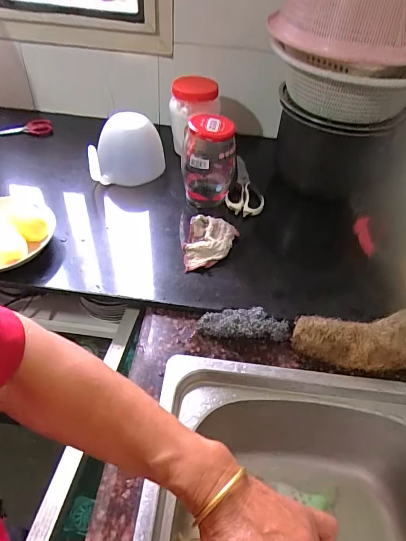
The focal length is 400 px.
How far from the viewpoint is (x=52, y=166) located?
88.8 cm

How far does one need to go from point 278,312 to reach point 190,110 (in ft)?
1.606

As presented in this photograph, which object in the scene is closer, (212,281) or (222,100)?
(212,281)

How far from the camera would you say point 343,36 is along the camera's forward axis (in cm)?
61.4

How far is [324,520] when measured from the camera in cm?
32.6

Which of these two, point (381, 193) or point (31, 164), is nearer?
point (381, 193)

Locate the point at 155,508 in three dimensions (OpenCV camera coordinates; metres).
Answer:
(-0.051, 0.256, 0.427)

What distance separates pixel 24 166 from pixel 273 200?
21.87 inches

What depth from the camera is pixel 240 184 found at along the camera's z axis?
83.5 cm

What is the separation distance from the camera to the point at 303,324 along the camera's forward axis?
0.569 metres

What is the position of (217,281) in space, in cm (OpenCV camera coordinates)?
(2.4, 1.8, 64.1)

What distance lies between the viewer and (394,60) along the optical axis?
0.595 m

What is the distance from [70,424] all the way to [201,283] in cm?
36.7

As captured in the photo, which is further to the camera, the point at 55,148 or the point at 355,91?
the point at 55,148

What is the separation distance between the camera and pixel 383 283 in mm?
668

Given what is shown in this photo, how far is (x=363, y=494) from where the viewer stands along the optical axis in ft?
1.990

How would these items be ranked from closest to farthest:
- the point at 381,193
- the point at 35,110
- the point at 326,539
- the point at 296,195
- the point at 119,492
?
the point at 326,539
the point at 119,492
the point at 381,193
the point at 296,195
the point at 35,110

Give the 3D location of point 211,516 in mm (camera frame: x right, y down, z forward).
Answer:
(6, 182, 293)

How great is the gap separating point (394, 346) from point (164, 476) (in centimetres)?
37.7

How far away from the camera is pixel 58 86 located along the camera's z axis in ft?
3.420

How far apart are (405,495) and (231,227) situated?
49.1 cm

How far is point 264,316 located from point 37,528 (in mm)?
387

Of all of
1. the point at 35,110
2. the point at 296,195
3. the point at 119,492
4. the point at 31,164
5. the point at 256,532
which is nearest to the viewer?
the point at 256,532
